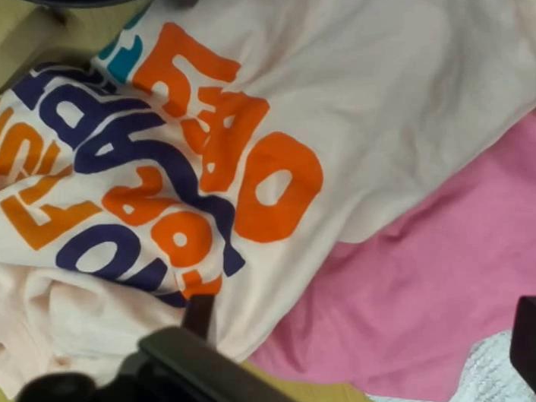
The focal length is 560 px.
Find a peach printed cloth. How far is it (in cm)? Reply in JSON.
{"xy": [297, 122], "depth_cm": 22.5}
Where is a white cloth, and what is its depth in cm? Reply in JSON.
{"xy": [484, 394], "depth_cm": 28.4}
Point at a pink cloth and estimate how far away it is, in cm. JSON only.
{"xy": [457, 269], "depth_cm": 24.4}
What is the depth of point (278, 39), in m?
0.228
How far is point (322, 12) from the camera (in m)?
0.223
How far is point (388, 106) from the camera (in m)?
0.213
